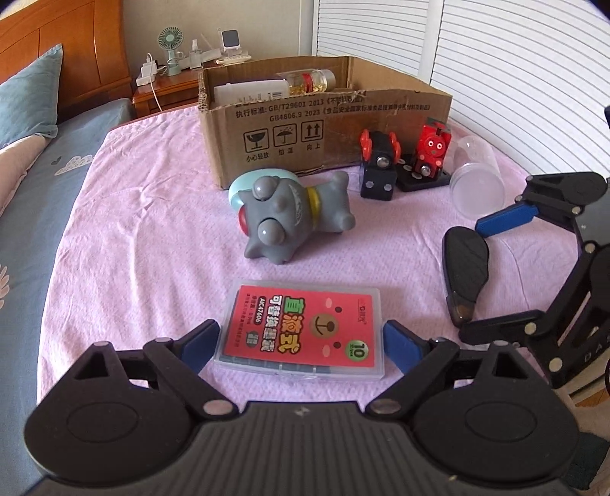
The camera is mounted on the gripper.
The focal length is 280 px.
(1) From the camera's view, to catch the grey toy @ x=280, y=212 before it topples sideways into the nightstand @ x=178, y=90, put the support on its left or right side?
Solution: Left
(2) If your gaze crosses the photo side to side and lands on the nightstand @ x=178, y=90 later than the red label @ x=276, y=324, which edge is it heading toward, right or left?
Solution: Left
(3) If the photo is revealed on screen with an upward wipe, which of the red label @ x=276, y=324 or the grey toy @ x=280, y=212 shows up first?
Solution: The red label
